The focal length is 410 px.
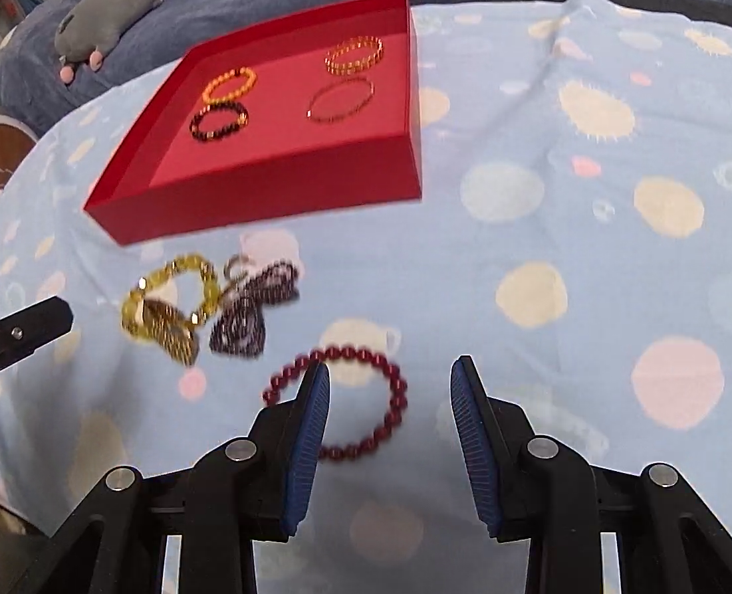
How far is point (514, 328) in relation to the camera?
178 mm

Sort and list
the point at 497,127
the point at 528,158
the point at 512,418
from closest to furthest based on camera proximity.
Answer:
1. the point at 512,418
2. the point at 528,158
3. the point at 497,127

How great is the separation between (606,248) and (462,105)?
0.500 feet

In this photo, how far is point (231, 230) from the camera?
0.842 ft

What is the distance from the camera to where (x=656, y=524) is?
0.052 metres

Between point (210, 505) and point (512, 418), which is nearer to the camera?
point (210, 505)

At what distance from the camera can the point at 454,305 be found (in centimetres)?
19.2

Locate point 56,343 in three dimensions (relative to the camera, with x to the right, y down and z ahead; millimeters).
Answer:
(-241, 40, 254)

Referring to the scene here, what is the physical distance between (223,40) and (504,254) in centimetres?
36.8

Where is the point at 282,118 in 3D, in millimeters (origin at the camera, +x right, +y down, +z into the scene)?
(-70, -146, 313)

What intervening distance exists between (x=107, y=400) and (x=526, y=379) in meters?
0.237

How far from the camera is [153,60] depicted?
2.718ft

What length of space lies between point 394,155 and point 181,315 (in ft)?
0.510

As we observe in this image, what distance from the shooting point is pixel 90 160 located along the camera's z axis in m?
0.402

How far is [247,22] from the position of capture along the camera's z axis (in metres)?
0.766

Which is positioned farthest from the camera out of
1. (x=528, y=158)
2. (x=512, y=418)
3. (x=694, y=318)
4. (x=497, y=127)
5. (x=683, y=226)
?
(x=497, y=127)

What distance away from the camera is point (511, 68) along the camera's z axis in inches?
11.04

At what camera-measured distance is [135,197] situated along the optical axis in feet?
0.768

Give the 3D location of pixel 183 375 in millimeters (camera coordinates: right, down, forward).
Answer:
(-102, 45, 212)

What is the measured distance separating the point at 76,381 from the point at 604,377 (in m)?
0.311

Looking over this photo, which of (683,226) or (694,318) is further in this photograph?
(683,226)

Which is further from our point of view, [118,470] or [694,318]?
[694,318]

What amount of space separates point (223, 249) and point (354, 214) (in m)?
0.087
